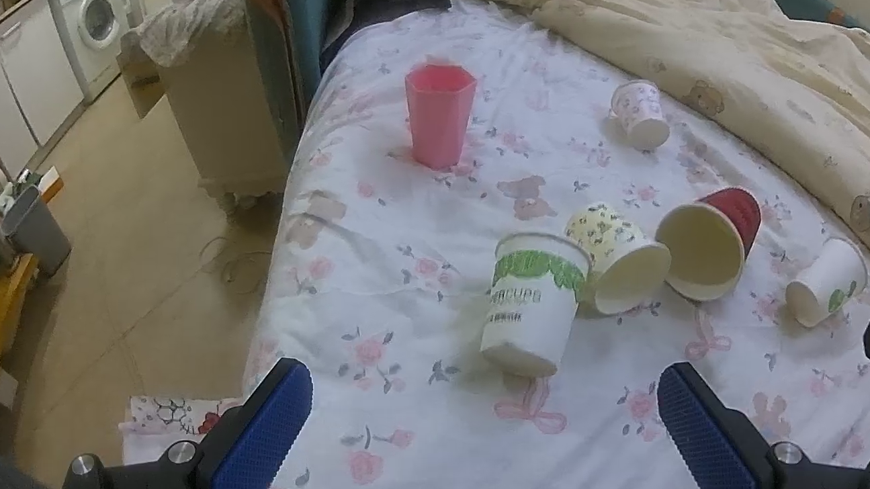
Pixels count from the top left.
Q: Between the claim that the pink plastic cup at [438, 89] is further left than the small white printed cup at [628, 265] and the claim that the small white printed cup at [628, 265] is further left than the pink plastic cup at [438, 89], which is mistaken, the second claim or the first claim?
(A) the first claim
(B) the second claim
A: B
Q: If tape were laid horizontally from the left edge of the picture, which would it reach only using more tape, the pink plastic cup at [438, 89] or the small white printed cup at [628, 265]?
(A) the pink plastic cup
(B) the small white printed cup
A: B
